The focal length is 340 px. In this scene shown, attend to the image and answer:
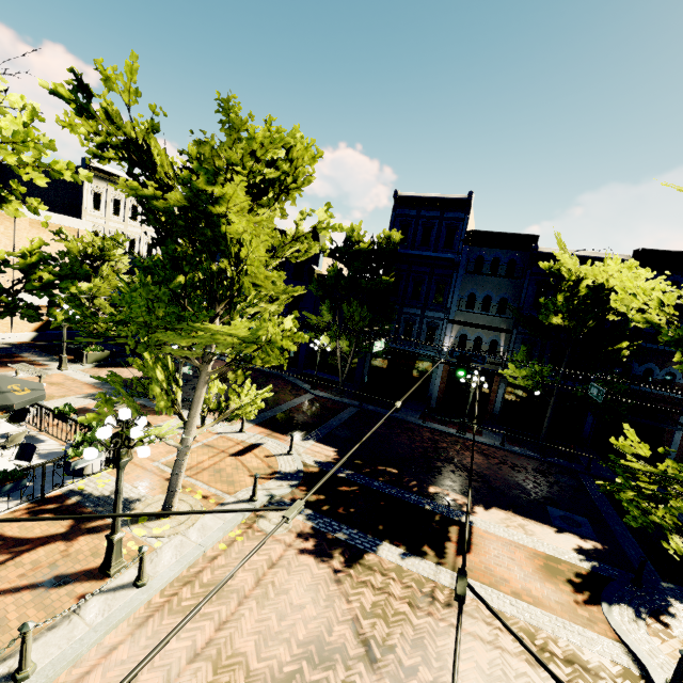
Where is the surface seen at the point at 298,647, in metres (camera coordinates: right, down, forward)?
(-0.84, 5.95, 6.64)

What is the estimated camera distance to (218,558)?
8398mm

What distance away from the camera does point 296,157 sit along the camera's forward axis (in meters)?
7.09

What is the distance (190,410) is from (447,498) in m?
9.71

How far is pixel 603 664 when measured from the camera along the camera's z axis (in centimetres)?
732

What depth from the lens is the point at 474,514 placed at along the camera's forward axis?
39.4ft

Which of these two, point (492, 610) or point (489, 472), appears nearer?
point (492, 610)

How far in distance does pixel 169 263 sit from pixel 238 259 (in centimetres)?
135

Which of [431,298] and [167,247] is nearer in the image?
[167,247]

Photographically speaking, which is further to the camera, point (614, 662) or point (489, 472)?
point (489, 472)

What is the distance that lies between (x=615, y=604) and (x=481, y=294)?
56.6 ft

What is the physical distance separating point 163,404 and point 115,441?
1237 millimetres

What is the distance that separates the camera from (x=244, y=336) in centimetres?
682

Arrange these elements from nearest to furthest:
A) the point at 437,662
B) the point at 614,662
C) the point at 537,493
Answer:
the point at 437,662 < the point at 614,662 < the point at 537,493

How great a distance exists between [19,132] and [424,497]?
13.6 meters

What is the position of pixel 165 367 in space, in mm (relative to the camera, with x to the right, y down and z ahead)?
(-4586, 683, 8922)

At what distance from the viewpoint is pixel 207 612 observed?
7043mm

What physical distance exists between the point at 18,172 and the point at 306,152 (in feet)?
15.6

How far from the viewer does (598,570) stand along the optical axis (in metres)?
10.2

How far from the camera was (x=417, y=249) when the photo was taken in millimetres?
24125

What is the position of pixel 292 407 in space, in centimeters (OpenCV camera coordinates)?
(-281, 379, 1973)

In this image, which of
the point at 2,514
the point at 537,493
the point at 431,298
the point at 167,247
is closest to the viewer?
the point at 167,247

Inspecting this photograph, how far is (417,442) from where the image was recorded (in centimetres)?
1762
